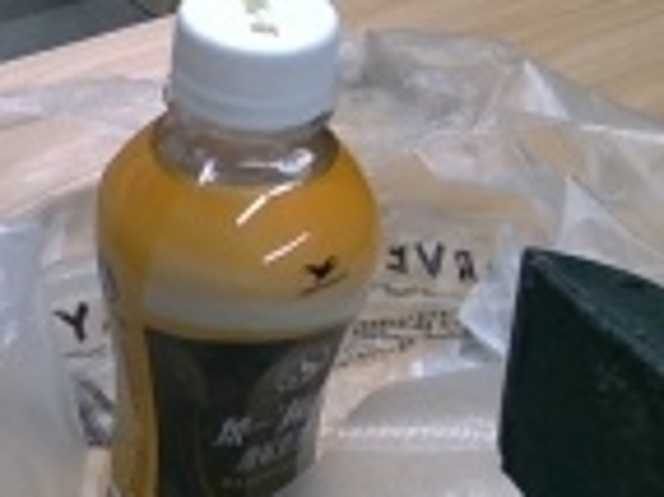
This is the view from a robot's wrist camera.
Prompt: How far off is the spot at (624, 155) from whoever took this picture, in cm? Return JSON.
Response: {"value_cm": 34.8}

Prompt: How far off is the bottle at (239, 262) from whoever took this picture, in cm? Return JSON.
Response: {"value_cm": 18.9}

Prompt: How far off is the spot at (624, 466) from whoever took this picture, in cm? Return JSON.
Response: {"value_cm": 9.1}

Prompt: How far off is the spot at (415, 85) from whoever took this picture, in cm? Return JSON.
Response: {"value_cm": 34.1}

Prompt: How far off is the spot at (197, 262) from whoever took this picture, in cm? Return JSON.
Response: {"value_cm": 18.9}

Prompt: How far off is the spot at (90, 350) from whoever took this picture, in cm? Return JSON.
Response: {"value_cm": 31.1}

